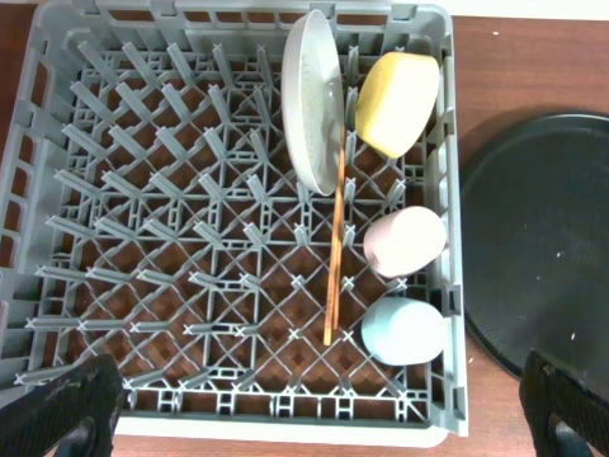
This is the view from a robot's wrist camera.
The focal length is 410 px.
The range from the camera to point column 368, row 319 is 44.6 cm.
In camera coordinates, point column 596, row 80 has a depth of 54.8 cm.
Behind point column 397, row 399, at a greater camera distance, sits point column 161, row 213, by 7.0 cm.
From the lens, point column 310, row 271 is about 50.2 cm away.
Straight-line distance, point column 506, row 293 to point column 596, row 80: 33.3 cm.
